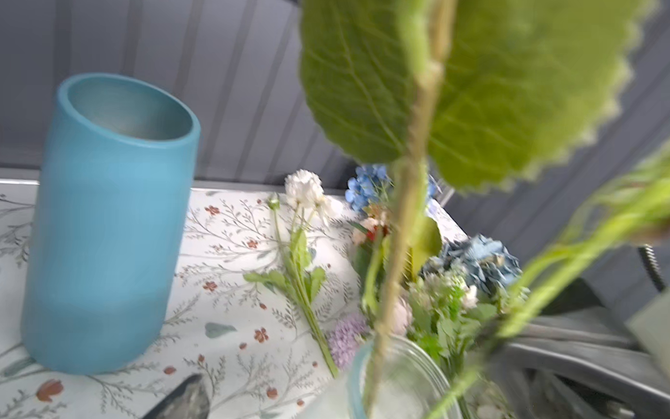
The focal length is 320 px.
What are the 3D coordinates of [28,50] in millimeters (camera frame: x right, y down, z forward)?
(-309, -152, 364)

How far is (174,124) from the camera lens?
0.785ft

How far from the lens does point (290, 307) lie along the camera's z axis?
1.392ft

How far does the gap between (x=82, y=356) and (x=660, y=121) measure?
2.968 feet

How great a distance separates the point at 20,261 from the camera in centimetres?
33.7

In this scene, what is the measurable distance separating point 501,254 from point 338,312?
313 millimetres

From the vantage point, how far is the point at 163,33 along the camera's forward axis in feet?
1.316

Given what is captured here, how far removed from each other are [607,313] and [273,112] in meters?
0.489

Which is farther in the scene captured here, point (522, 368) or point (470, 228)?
point (470, 228)

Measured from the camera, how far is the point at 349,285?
1.634 ft

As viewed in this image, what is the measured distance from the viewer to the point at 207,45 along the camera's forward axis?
0.428m

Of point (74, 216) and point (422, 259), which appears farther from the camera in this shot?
point (422, 259)

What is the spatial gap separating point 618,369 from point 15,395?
38.5 centimetres

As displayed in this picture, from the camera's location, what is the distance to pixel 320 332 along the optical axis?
16.18 inches

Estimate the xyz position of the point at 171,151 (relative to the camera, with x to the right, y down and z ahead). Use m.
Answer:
(-0.095, -0.032, 0.202)

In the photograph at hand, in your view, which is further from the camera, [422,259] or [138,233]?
[422,259]

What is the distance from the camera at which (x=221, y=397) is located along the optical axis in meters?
0.320
